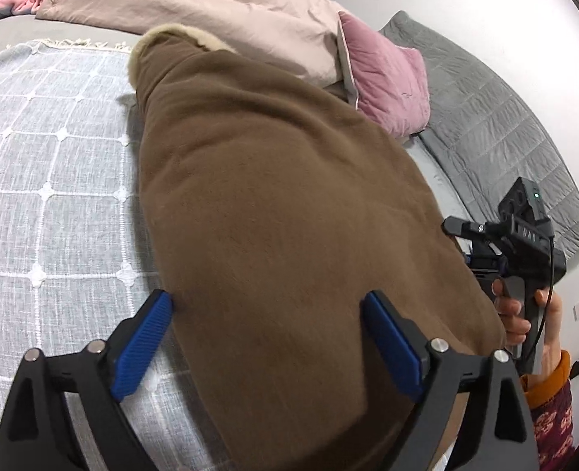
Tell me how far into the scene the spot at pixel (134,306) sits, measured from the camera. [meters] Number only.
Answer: 0.143
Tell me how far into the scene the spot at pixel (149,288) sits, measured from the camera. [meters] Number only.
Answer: 0.156
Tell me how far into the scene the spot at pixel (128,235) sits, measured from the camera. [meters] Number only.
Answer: 0.164
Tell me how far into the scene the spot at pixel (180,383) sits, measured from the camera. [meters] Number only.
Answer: 0.123
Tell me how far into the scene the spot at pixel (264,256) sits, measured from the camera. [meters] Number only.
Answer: 0.112
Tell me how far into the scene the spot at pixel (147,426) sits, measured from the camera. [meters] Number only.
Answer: 0.097
